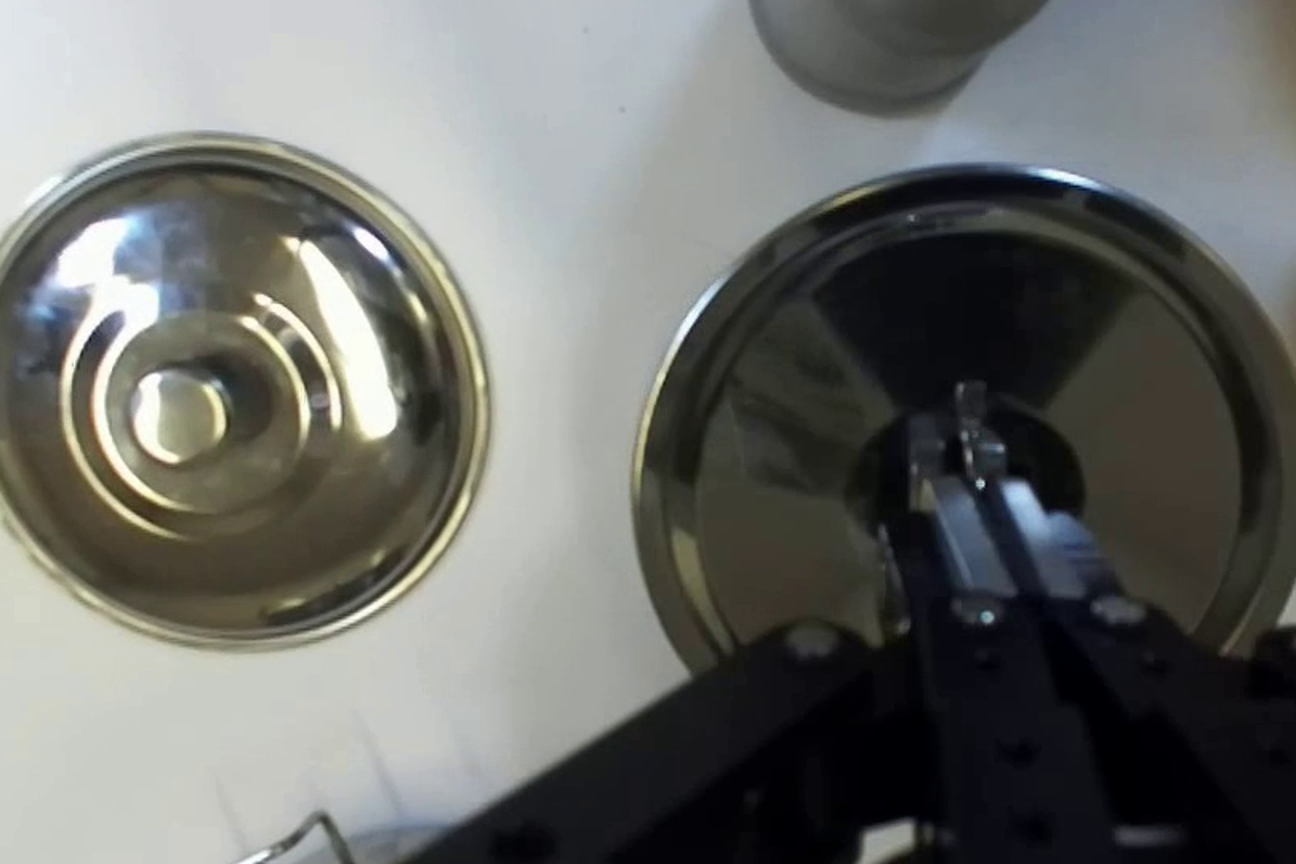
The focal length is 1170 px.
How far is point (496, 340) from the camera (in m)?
0.21
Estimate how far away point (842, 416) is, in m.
0.19
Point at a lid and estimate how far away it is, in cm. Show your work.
Position in the image: (226, 376)
Endpoints: (92, 604), (356, 180)
Apparent size = sqrt((356 - 92)^2 + (604 - 180)^2) = 499 px
Physical size: about 9.1 cm
Distance from the camera = focal length * physical size / apparent size = 1170 * 9.1 / 499 = 21.3 cm
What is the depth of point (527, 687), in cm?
22.1
